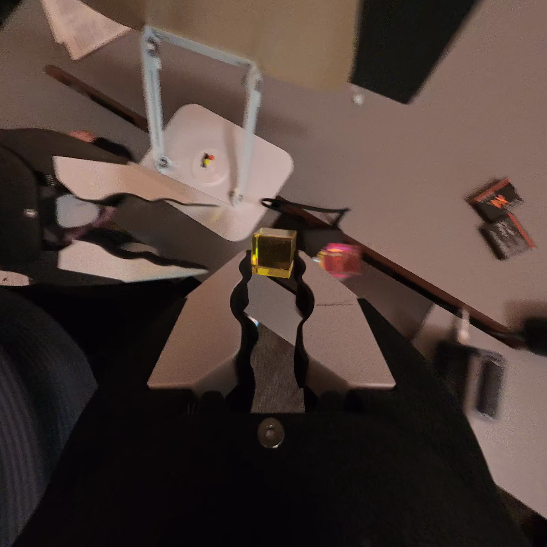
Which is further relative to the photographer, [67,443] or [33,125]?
[33,125]

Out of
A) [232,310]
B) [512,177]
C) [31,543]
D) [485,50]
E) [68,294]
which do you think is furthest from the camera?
[485,50]

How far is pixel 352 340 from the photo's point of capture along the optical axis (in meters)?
0.08

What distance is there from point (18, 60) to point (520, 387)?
0.99 metres

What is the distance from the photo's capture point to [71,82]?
0.42 metres

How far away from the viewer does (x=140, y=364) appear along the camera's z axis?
2.73 inches

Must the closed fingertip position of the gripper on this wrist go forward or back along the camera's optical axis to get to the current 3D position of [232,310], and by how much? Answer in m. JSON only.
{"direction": "back", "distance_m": 0.064}

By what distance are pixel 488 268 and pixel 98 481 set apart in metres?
0.43

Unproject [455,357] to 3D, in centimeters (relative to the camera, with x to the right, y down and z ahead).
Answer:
(19.4, 9.0, 24.5)

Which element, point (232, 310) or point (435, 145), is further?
point (435, 145)

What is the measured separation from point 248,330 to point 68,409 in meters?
0.86

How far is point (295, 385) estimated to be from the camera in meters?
0.98

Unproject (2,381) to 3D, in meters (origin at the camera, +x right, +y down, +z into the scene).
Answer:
(-0.168, 0.067, 0.143)

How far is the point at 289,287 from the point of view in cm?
34.0

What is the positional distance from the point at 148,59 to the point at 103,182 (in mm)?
231

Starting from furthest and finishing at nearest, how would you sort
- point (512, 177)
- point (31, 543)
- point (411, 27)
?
point (512, 177) > point (411, 27) > point (31, 543)

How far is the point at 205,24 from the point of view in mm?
205

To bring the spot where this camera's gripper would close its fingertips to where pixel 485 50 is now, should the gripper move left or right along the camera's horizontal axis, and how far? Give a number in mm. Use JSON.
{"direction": "right", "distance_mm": 330}

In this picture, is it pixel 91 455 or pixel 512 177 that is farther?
pixel 512 177

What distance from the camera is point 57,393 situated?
164 mm

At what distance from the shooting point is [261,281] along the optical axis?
0.34 meters

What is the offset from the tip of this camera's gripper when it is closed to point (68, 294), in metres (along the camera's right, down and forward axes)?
(-0.225, 0.036, 0.100)

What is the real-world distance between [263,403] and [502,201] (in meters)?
1.00

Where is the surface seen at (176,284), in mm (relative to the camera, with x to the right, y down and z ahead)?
(-151, 17, 355)

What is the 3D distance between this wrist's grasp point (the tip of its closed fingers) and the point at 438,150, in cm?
35.7

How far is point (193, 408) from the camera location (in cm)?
6.4

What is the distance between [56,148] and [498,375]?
0.44 meters
